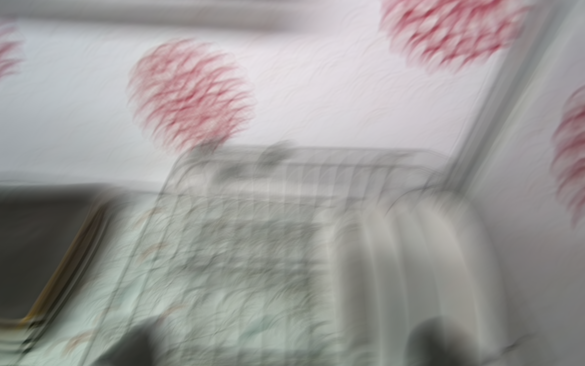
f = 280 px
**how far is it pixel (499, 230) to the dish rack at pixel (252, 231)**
37.3 centimetres

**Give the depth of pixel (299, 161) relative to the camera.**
48.3 centimetres

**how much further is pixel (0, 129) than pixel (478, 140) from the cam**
8.8 centimetres

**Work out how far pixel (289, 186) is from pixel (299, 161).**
6.5 centimetres

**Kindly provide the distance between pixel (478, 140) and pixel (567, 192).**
13.3 centimetres

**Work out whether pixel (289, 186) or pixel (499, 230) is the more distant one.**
pixel (289, 186)

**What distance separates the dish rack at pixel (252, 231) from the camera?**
47.1 centimetres

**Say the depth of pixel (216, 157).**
48.2 centimetres

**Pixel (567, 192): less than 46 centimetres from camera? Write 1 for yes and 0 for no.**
1

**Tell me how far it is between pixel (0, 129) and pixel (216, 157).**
41.5 centimetres

